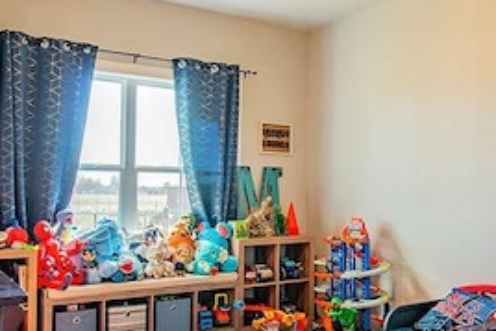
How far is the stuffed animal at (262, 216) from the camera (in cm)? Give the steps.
Edges: (267, 196), (267, 236)
Actual span ≈ 34.4 cm
Span in the image = 236 - 196 = 40 px
Focal length ≈ 560 px
Depth = focal length · actual span / span in the image = 560 · 34.4 / 40 = 481.6 cm
